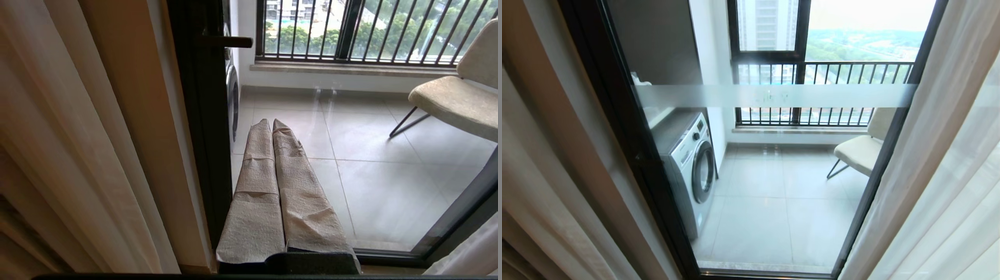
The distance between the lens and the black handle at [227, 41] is 48 centimeters.
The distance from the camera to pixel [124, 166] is 57 centimeters.
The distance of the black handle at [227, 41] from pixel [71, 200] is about 47 centimeters.
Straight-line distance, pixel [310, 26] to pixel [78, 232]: 191 centimeters.
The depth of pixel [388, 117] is 189 centimeters.
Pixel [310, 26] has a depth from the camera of 191 centimeters.
